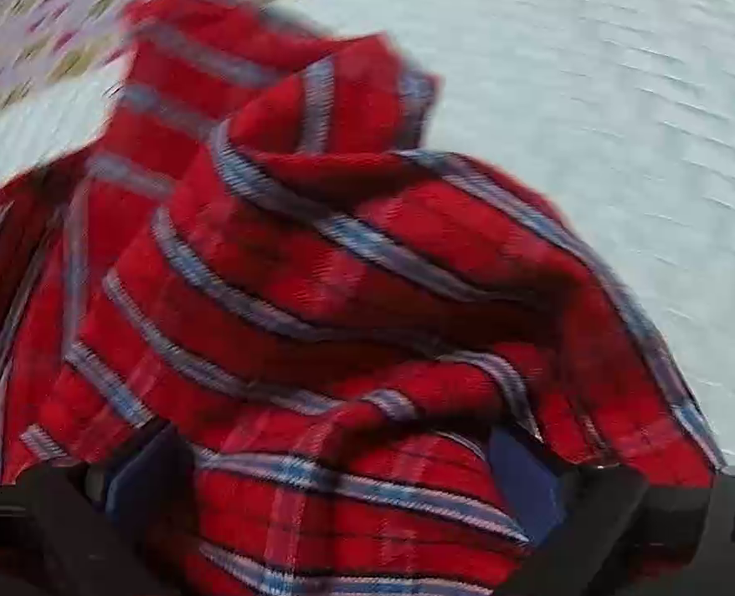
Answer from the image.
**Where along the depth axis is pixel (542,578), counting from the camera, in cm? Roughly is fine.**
7 cm

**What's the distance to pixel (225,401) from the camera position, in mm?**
139 mm

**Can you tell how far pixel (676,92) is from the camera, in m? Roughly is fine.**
0.20 m

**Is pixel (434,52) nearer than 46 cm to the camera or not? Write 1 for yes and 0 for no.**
1

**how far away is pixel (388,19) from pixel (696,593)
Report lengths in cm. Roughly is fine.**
29 cm

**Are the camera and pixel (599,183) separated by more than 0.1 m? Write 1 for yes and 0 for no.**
1

